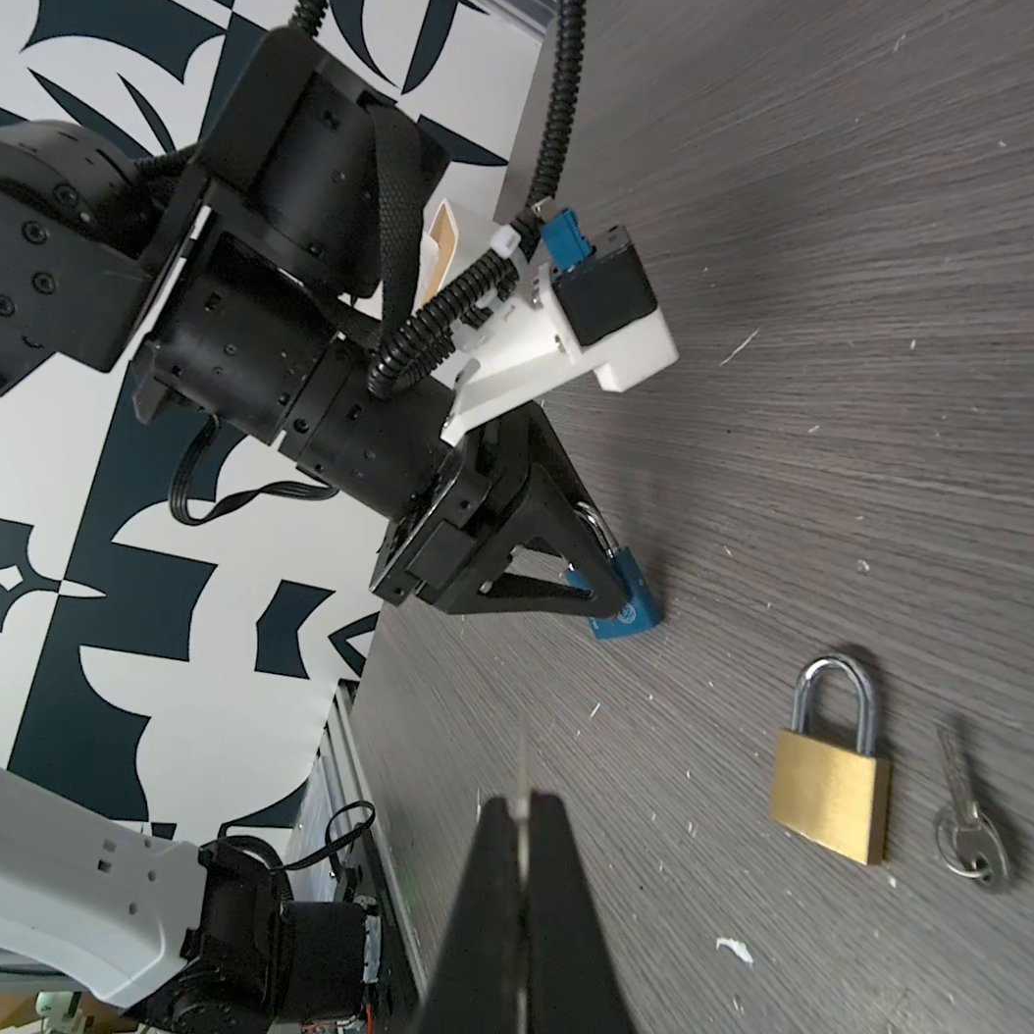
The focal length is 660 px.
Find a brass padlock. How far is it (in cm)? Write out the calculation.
Position in the image: (829, 782)
Edges: (776, 753), (888, 761)
Apparent span = √((888 - 776)² + (761 - 753)²) = 112 px
Real span ≈ 3.4 cm
Depth = focal length × real span / apparent span = 660 × 3.4 / 112 = 20.0 cm
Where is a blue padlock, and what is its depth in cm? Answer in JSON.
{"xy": [639, 614], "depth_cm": 29.2}
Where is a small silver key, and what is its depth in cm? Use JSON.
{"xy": [972, 848], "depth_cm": 16.6}
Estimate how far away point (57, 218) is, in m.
0.19
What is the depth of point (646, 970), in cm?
25.0
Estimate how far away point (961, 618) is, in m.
0.18
